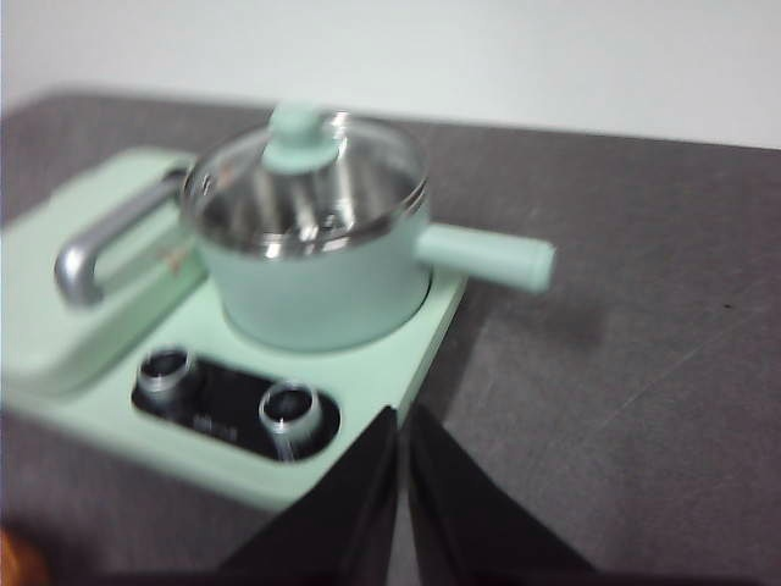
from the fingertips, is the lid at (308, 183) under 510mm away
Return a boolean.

true

